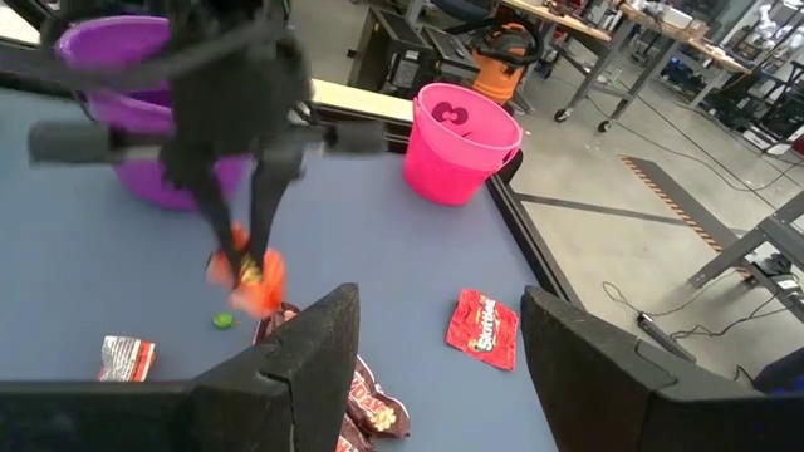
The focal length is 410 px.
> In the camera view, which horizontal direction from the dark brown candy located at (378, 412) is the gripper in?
right
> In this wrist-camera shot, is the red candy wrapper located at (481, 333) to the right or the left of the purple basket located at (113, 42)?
right
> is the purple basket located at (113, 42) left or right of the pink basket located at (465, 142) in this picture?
left
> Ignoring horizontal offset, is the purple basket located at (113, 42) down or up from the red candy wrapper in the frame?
up
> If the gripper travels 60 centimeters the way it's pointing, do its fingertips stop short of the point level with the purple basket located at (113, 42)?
no
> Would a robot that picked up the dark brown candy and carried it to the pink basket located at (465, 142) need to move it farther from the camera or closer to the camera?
farther
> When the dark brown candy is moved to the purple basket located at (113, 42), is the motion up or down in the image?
up
